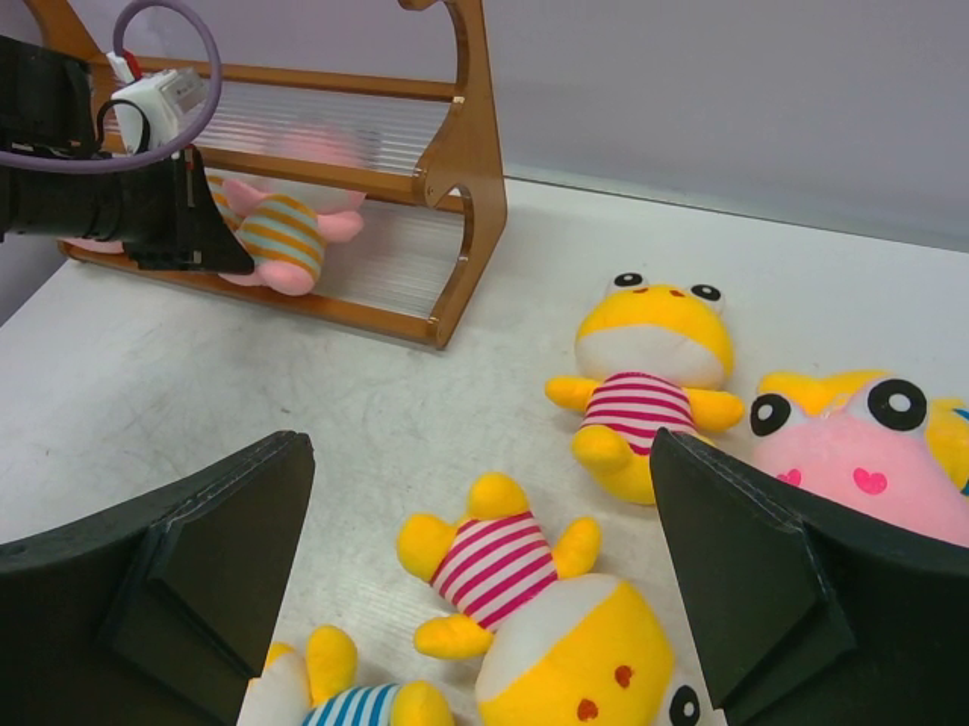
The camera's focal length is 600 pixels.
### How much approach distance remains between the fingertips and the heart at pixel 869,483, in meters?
Approx. 0.068 meters.

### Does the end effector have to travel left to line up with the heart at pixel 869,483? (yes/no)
no

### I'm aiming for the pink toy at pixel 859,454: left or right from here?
Right, judging by the image.

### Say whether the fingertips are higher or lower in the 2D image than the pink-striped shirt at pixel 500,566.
The fingertips are higher in the 2D image.

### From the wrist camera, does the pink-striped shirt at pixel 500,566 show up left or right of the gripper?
I'm going with right.

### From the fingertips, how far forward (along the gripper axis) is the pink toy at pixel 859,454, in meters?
About 0.083 meters.

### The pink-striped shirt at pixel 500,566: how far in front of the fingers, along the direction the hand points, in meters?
Roughly 0.060 meters.

